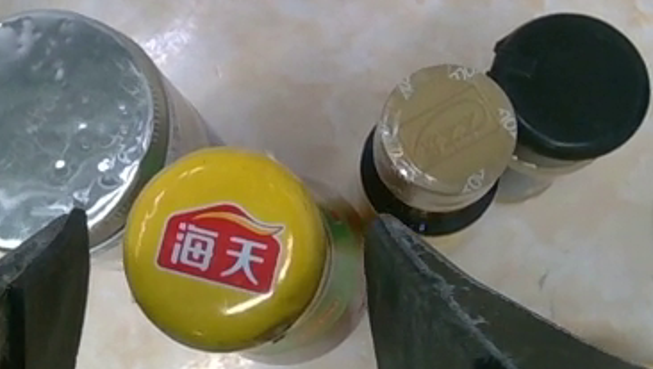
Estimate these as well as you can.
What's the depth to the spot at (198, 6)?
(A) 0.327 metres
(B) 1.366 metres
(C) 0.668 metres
(A)
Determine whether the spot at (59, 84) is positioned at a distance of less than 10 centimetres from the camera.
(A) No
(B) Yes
(A)
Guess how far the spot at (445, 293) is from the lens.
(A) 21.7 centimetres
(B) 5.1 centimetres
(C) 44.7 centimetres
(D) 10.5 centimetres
(D)
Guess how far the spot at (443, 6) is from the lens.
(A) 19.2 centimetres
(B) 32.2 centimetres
(B)
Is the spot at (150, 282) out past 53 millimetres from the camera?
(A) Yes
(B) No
(A)
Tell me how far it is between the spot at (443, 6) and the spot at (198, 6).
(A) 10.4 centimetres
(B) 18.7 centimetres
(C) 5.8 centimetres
(A)
